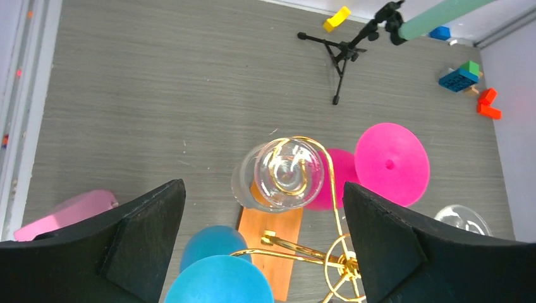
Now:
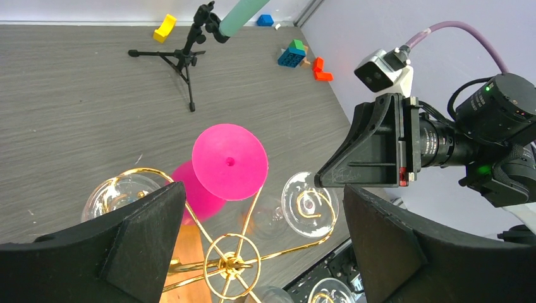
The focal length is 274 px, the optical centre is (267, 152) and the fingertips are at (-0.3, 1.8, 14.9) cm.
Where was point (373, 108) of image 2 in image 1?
out of view
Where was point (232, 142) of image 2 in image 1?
[398, 146]
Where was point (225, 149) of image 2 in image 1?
[389, 150]
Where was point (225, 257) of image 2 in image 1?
[348, 255]
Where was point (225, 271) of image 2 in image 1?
[343, 268]
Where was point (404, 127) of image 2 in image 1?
out of view
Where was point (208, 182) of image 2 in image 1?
[363, 177]
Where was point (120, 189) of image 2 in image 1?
[287, 150]
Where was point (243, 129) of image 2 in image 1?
[412, 136]
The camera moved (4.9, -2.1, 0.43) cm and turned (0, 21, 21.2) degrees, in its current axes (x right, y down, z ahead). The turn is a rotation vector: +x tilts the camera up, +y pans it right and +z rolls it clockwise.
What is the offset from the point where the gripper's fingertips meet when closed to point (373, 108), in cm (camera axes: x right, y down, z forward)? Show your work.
Same point in image 1: out of view, so can't triangulate
Depth ≈ 30.5 cm
Right of the camera = (x - centre x) × depth / focal length = (373 - 267) × 30.5 / 274 = 11.8 cm
Down from the camera = (y - centre y) × depth / focal length = (108 - 152) × 30.5 / 274 = -4.9 cm
Offset = (right, down, depth) - fingertips = (11.8, -4.9, 30.5) - (-0.3, 1.8, 14.9) = (12.1, -6.7, 15.6) cm
Between the fingers? no
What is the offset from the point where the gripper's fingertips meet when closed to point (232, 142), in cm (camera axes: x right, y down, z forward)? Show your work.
Same point in image 1: (398, 146)
Lens distortion: small
With the camera's turn undone = (398, 146) rotated by (0, -21, -21.2) degrees = (281, 121)
Parallax in x = 281 - 232 = 49 px
Pixels from centre = 281 - 267 = 14 px
Depth = (focal length × move right - pixels from centre × move ahead) / parallax = (274 × 4.9 - 14 × 0.43) / 49 = (1342.6 - 6.02) / 49 = 1336.58 / 49 = 27.3 cm
Right of the camera = (x - centre x) × depth / focal length = (232 - 267) × 27.3 / 274 = -3.5 cm
Down from the camera = (y - centre y) × depth / focal length = (142 - 152) × 27.3 / 274 = -1.0 cm
Offset = (right, down, depth) - fingertips = (-3.5, -1.0, 27.3) - (-0.3, 1.8, 14.9) = (-3.2, -2.8, 12.4) cm
Between the fingers? no
